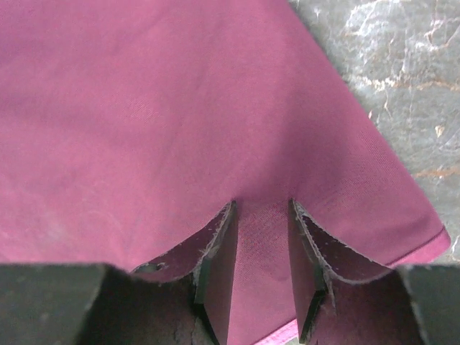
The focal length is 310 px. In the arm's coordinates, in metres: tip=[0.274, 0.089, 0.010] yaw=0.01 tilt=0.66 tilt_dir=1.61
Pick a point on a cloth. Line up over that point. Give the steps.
Cloth: pixel (156, 108)
Going straight down, the gripper lands at: (263, 197)
Gap right in the picture ≈ -0.056 m
Gap up in the picture ≈ 0.047 m
Picture right, in the arm's axes = (cos(yaw), sin(yaw)) = (cos(0.01), sin(0.01)) = (1.000, 0.010)
Picture up, in the arm's axes = (-sin(yaw), cos(yaw)) = (-0.010, 1.000)
Move = gap right × picture right + gap up × picture up = -0.056 × (1.000, 0.010) + 0.047 × (-0.010, 1.000) = (-0.056, 0.046) m
Target = tip + move = (0.274, 0.089) + (-0.056, 0.046) = (0.218, 0.135) m
Length of the move = √((-0.056)² + 0.046²) = 0.072 m
Lined up already (within 0.02 m)? 0.072 ≥ 0.02, so no
